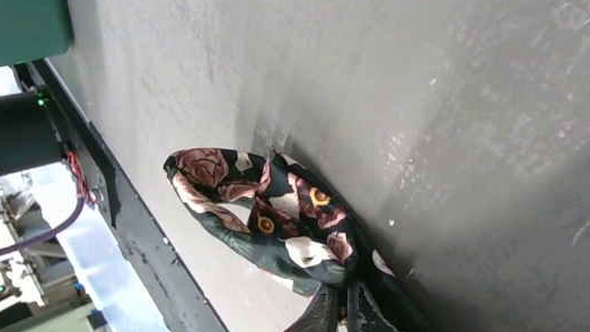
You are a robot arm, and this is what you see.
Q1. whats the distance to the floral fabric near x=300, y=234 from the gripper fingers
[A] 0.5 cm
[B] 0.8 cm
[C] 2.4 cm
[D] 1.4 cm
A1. C

